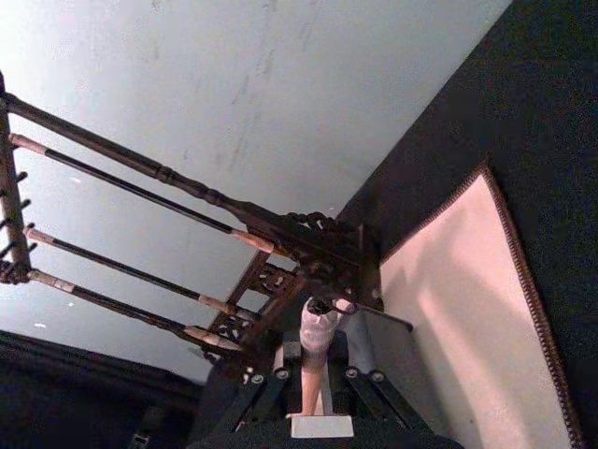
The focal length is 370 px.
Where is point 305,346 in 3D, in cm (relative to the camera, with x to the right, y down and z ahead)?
(0.3, 5.0, 15.1)

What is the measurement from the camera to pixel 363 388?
0.13 m

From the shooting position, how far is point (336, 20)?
1.126 feet

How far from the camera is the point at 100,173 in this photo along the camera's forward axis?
0.29 m

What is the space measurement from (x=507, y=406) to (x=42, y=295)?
0.95 m

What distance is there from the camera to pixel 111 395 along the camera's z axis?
1015 mm

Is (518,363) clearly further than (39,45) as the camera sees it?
No

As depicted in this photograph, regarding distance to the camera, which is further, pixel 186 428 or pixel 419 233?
pixel 186 428

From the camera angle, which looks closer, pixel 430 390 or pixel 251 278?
pixel 430 390

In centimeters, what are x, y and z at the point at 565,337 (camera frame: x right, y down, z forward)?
(11.9, 5.0, 16.2)

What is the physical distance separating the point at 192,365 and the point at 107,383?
9.46 inches

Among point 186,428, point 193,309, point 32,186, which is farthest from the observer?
point 186,428

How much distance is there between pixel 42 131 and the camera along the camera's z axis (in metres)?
0.49

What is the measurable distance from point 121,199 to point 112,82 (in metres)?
0.20

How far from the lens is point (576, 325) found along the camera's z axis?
0.523 feet

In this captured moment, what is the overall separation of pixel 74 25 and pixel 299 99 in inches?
9.69

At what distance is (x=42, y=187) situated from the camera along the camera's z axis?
568 millimetres

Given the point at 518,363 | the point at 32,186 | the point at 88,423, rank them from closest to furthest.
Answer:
the point at 518,363 < the point at 32,186 < the point at 88,423

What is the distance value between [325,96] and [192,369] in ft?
3.01

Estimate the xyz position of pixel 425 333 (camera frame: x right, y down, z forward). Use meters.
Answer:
(0.086, 0.073, 0.245)

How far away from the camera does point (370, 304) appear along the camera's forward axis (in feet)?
1.00

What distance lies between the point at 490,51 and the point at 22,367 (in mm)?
1234

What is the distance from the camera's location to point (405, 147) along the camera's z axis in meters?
0.40
